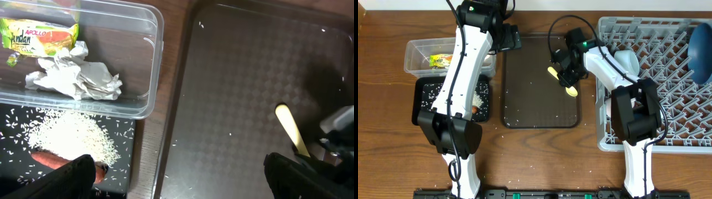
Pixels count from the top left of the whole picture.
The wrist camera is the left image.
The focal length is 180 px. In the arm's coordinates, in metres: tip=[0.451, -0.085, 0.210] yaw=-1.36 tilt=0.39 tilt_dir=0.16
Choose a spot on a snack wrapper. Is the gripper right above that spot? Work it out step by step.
Snack wrapper: at (41, 38)
Spot straight below the gripper: (174, 110)
Gap right in the picture ≈ -0.211 m
Gap up in the picture ≈ 0.115 m
Picture right, in the arm's axes = (cos(yaw), sin(yaw)) = (cos(-1.36), sin(-1.36)) = (0.209, -0.978)
Picture up, in the arm's axes = (-sin(yaw), cos(yaw)) = (0.978, 0.209)
Move = gap right × picture right + gap up × picture up = -0.211 × (0.209, -0.978) + 0.115 × (0.978, 0.209) = (0.068, 0.230) m
Target = tip + move = (0.451, -0.085) + (0.068, 0.230) = (0.519, 0.145) m
Length of the move = √(0.068² + 0.230²) = 0.240 m
Lined up (within 0.02 m)? 0.240 ≥ 0.02, so no
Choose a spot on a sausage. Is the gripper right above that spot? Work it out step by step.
Sausage: at (55, 161)
Spot straight below the gripper: (174, 110)
Gap right in the picture ≈ -0.206 m
Gap up in the picture ≈ -0.090 m
Picture right, in the arm's axes = (cos(yaw), sin(yaw)) = (cos(-1.36), sin(-1.36)) = (0.209, -0.978)
Picture up, in the arm's axes = (-sin(yaw), cos(yaw)) = (0.978, 0.209)
Move = gap right × picture right + gap up × picture up = -0.206 × (0.209, -0.978) + (-0.090) × (0.978, 0.209) = (-0.131, 0.183) m
Target = tip + move = (0.451, -0.085) + (-0.131, 0.183) = (0.320, 0.098) m
Length of the move = √((-0.131)² + 0.183²) = 0.225 m
Lined up (within 0.02 m)? 0.225 ≥ 0.02, so no
